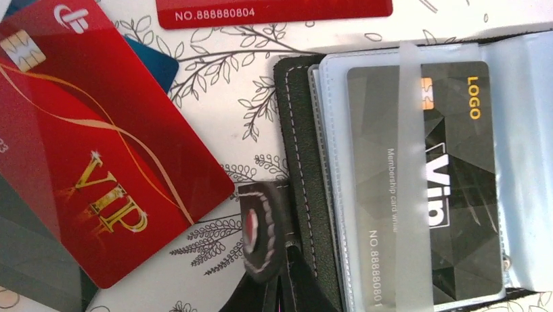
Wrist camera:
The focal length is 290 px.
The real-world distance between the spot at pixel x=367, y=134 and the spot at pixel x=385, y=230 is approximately 3.4 centimetres.
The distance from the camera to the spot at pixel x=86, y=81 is 9.3 centimetres.
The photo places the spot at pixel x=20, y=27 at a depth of 9.0 centimetres.
